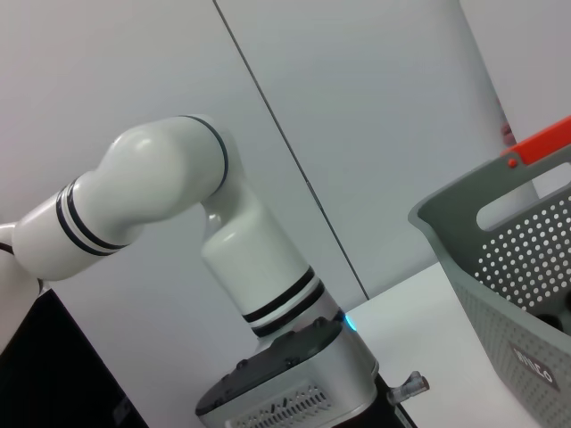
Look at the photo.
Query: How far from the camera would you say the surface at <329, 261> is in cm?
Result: 83.4cm.
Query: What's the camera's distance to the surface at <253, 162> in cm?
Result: 78.2cm.
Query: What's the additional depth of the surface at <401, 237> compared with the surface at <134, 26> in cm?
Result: 12.2cm.
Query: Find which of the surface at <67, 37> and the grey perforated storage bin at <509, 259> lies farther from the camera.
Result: The surface at <67, 37>.
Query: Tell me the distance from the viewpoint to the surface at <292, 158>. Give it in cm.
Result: 78.6cm.
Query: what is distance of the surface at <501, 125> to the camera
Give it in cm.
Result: 81.1cm.
